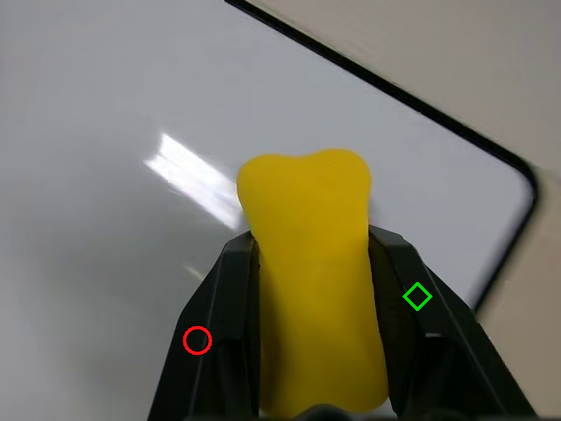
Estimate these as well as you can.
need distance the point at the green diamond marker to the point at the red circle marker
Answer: Around 0.042 m.
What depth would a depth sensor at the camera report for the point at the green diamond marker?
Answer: Around 0.067 m.
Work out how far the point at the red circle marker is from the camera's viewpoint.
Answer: Around 0.061 m.
